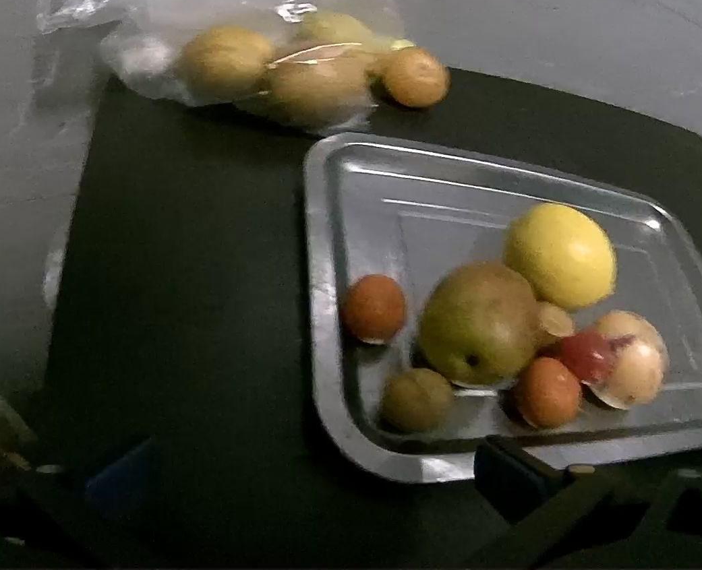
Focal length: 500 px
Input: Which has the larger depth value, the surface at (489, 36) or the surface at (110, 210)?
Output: surface at (489, 36)
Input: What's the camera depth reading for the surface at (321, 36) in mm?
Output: 312
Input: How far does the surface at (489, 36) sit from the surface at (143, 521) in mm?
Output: 453
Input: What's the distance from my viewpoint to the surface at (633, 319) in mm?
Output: 225
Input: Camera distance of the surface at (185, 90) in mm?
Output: 298
